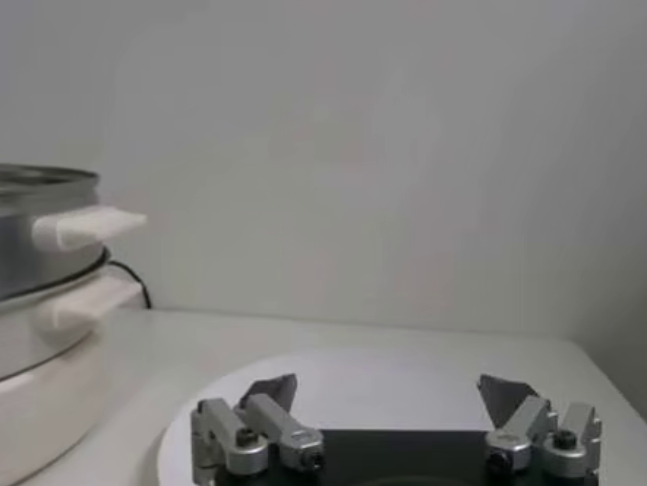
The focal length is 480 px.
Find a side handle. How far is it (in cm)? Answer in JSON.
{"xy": [88, 227], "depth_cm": 33.9}
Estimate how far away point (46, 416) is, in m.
0.359
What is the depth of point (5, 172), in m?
0.481
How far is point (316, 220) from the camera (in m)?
0.666
